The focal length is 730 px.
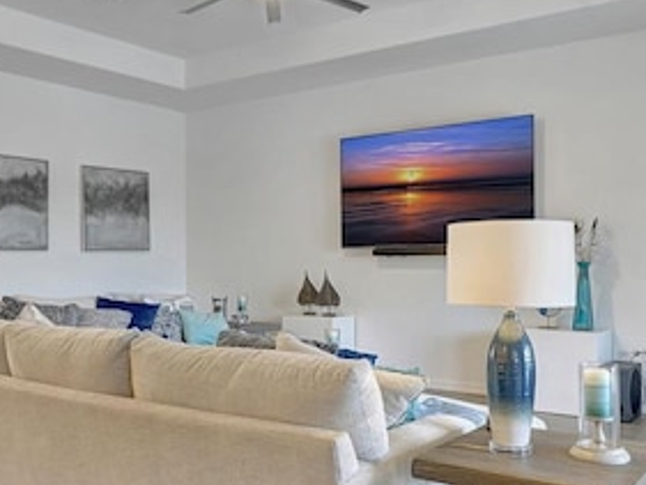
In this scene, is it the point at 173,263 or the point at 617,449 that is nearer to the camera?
the point at 617,449

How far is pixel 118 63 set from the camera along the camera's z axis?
6.48 meters

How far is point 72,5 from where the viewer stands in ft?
18.2

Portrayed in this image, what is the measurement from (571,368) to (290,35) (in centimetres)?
355

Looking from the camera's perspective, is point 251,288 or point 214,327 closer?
point 214,327

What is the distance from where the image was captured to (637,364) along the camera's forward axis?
5.16m

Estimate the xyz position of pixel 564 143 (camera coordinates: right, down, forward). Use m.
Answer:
(1.86, -0.76, 5.74)

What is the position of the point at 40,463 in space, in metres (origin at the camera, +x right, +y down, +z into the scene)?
(-1.15, 0.89, 2.86)

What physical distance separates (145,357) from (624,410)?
382cm

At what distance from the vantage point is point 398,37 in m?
5.72

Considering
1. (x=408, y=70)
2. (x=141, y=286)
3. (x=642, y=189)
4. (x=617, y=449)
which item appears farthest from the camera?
(x=141, y=286)

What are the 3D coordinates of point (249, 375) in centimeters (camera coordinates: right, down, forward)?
(-23, 42, 226)

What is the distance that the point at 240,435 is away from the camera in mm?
2189

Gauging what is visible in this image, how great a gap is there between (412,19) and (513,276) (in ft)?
13.0

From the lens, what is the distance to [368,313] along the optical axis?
6.76 m

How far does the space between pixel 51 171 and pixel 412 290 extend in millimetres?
3556

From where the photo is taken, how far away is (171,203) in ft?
26.2

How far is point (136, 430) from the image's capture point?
96.9 inches

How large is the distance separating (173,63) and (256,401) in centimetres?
537

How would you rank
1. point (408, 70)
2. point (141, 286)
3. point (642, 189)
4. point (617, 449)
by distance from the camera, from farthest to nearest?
point (141, 286) > point (408, 70) > point (642, 189) > point (617, 449)

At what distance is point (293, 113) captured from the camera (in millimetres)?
7275

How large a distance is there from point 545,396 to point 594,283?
96cm

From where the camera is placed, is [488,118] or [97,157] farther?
[97,157]
